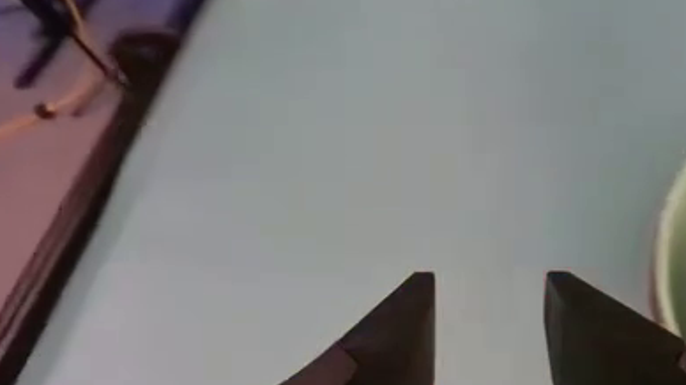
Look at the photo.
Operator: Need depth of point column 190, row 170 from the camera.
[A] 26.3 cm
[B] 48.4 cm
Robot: B
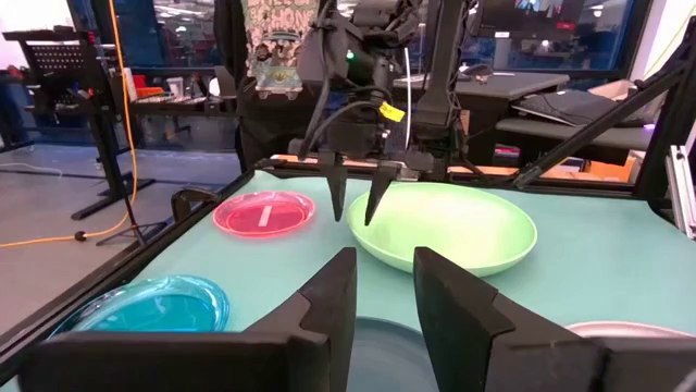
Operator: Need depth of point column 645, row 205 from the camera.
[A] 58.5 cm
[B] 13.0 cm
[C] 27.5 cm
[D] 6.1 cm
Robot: A
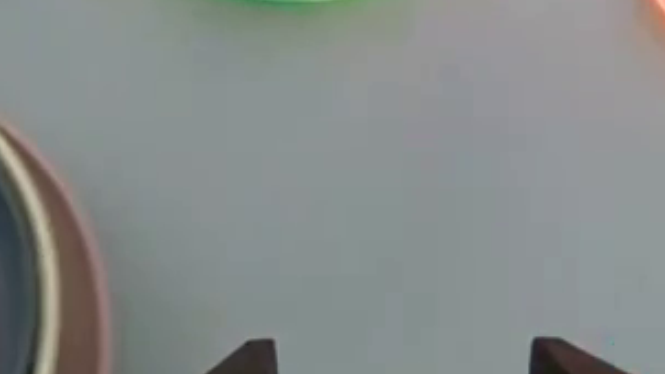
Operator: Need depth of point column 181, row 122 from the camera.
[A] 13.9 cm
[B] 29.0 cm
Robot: B
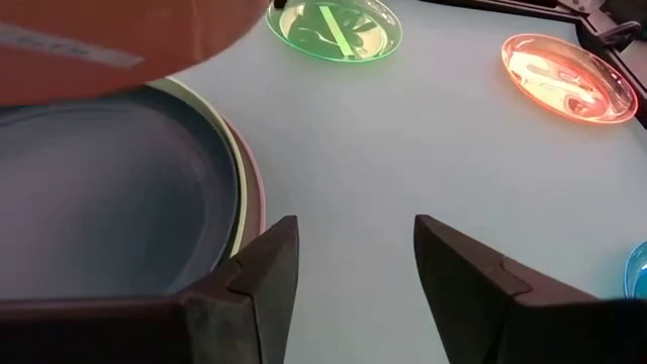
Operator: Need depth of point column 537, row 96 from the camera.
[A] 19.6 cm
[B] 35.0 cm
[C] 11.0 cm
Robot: B
